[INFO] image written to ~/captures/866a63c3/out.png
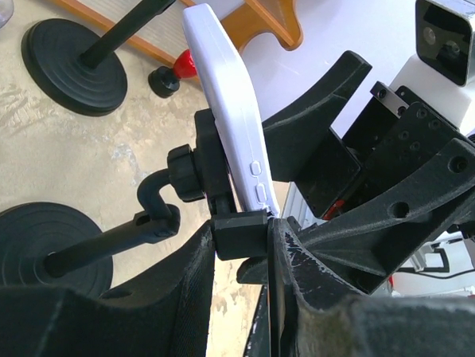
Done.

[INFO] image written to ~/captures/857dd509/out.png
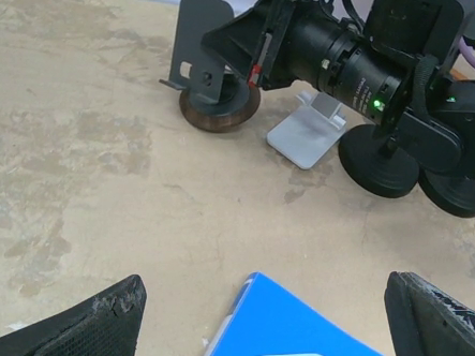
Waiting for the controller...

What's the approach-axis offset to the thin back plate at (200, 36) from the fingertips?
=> Around 358 millimeters.
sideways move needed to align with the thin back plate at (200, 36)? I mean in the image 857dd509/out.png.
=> 91 millimeters to the left.
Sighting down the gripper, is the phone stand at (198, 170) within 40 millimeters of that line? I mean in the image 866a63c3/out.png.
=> Yep.
